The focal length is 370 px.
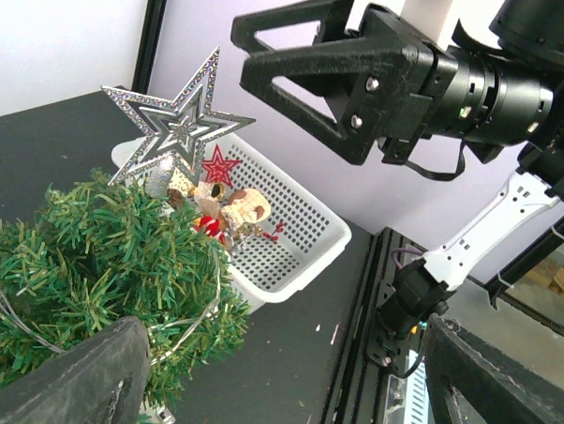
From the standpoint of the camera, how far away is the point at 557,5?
192 millimetres

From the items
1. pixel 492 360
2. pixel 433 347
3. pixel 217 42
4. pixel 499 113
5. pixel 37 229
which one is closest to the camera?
pixel 492 360

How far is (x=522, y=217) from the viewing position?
0.476m

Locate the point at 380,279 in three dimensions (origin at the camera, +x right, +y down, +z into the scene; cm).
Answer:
(20.0, 13.5, 74.1)

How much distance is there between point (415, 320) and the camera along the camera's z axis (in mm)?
595

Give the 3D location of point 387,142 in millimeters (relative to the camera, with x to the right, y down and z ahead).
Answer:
(59, -39, 203)

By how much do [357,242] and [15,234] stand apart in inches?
26.63

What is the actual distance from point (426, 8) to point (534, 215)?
396 mm

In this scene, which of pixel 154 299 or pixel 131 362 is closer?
pixel 131 362

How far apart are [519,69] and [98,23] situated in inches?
31.02

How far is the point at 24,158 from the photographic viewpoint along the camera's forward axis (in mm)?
607

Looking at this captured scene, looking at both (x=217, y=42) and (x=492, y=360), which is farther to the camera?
(x=217, y=42)

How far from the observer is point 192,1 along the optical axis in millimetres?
826

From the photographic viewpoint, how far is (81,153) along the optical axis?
0.671 metres

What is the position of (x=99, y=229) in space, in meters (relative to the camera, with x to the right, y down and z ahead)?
(-0.115, 0.011, 0.232)

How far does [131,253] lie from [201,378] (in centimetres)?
29.8

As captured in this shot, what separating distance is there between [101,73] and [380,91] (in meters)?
0.832

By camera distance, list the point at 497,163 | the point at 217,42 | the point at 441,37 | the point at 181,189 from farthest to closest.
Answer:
the point at 217,42 > the point at 497,163 > the point at 181,189 > the point at 441,37

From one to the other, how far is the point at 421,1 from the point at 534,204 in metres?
0.388

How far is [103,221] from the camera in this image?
0.233 metres

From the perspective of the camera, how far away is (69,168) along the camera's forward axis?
63.1 centimetres

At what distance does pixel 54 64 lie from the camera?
69.9 centimetres

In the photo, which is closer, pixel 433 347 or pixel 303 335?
pixel 433 347
